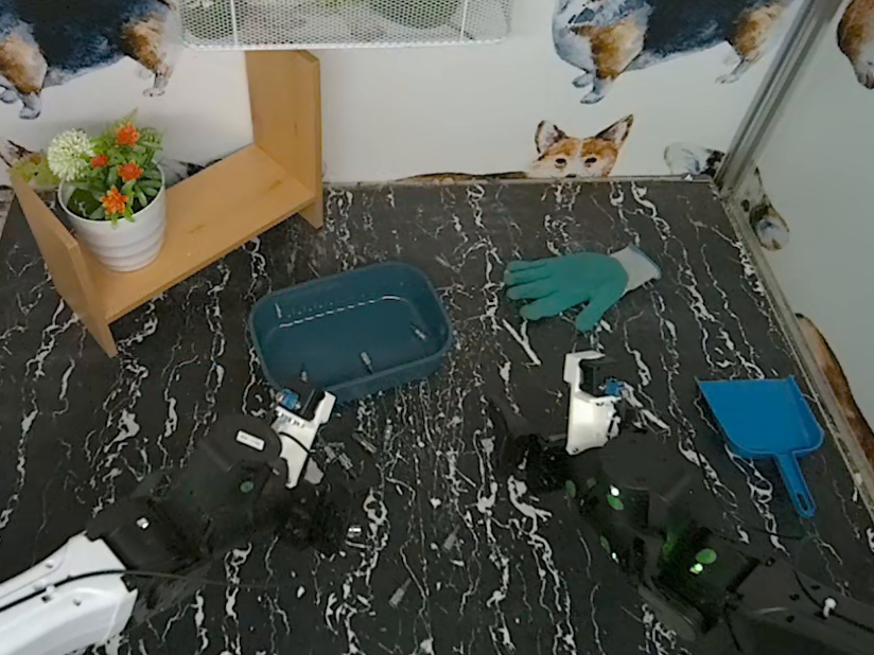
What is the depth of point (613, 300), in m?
1.089
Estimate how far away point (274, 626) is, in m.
0.830
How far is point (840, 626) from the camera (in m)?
0.542
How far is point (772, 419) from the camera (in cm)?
97.0
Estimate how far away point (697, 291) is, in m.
1.114
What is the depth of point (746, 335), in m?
1.066
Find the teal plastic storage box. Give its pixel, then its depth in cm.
(319, 338), 107.6 cm
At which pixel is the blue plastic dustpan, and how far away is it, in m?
(771, 415), 0.974 m
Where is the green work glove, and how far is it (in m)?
(595, 283), 1.104 m
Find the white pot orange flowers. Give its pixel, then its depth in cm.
(111, 194), 94.5 cm
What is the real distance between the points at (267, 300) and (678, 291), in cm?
57.9
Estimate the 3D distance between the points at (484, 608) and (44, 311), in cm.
68.8
